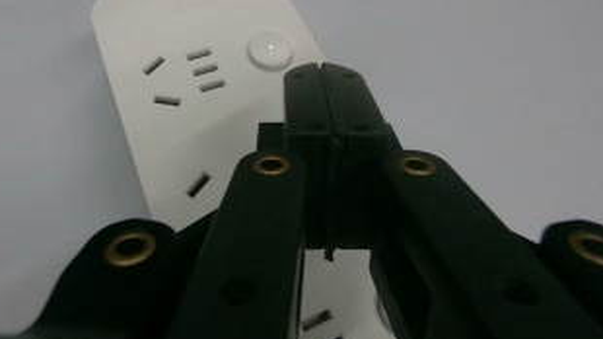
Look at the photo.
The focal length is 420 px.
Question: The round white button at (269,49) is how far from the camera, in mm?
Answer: about 137 mm

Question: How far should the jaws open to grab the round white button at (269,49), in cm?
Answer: about 1.4 cm

